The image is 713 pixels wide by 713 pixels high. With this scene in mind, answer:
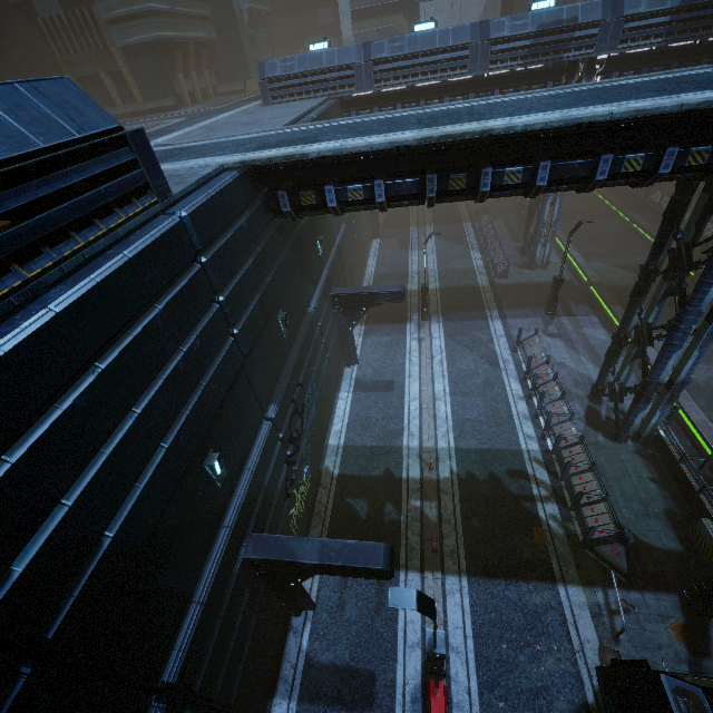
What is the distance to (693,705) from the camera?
8.20 m

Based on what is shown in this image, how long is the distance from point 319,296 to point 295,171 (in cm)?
684

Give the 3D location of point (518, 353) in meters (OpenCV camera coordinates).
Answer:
(8.93, -0.15, 19.64)

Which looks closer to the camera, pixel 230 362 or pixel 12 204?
pixel 12 204

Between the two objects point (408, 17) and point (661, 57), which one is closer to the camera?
point (661, 57)

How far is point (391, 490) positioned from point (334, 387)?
6.34 metres

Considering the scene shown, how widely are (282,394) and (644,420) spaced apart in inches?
558

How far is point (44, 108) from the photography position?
16.6 ft

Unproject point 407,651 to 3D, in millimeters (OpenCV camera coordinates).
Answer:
(1523, 8853, 10711)

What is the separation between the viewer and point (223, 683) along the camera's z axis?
7723 mm

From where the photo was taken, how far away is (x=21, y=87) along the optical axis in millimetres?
4961

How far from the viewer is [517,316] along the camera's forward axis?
2217cm

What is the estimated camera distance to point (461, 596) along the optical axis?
11.6 meters

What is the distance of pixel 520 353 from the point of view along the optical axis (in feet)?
64.4

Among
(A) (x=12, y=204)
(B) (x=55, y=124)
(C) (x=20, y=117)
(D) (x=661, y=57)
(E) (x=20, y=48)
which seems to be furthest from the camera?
(E) (x=20, y=48)

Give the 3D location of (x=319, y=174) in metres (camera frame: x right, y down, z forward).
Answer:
(-0.97, -4.71, 9.23)

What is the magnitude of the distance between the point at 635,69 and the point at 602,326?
13548 mm

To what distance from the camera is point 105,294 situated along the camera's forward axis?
16.5 feet

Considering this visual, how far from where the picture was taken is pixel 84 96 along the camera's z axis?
572 cm

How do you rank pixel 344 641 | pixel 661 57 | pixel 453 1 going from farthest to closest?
pixel 453 1 > pixel 661 57 > pixel 344 641

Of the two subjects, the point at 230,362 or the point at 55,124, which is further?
the point at 230,362

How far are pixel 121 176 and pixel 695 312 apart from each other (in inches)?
586

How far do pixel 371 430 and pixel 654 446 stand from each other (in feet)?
38.3
